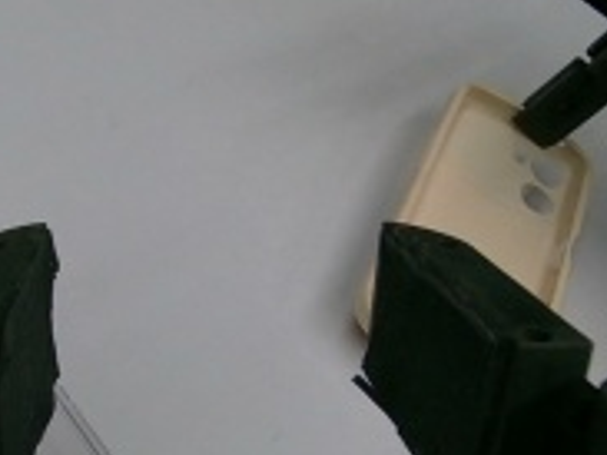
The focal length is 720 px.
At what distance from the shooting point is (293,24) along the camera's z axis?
43.7 cm

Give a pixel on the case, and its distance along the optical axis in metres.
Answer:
[482, 184], 0.391 metres

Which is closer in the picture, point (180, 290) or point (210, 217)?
point (180, 290)

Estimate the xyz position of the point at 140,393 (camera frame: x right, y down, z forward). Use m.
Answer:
(-0.058, 0.060, 0.251)

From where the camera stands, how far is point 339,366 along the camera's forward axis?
295 millimetres

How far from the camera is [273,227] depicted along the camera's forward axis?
328 millimetres

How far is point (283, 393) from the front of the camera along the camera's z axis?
0.276 meters

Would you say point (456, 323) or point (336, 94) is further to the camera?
point (336, 94)

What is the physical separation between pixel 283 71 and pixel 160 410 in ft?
0.718

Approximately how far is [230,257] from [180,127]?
0.077 meters

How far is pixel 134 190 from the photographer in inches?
12.19

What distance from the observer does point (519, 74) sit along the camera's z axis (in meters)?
0.497

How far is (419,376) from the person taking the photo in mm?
95

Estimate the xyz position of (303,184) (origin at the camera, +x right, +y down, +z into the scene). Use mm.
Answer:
(-2, -20, 354)

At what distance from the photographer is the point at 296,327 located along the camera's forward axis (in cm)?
29.9

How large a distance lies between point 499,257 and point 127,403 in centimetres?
20.2

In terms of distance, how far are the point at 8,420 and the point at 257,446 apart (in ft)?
0.628

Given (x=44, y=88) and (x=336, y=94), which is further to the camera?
(x=336, y=94)
